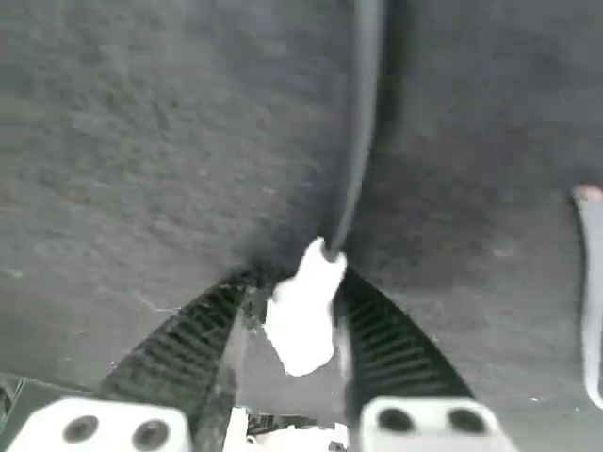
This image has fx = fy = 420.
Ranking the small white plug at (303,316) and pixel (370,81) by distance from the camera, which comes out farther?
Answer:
the small white plug at (303,316)
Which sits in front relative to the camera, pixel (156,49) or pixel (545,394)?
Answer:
pixel (156,49)
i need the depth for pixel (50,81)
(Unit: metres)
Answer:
roughly 0.080 meters
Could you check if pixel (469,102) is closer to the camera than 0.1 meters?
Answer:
yes
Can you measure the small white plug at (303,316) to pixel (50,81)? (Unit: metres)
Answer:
roughly 0.079 meters
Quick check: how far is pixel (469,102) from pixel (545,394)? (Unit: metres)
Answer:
roughly 0.152 meters
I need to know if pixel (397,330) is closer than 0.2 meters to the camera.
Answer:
yes
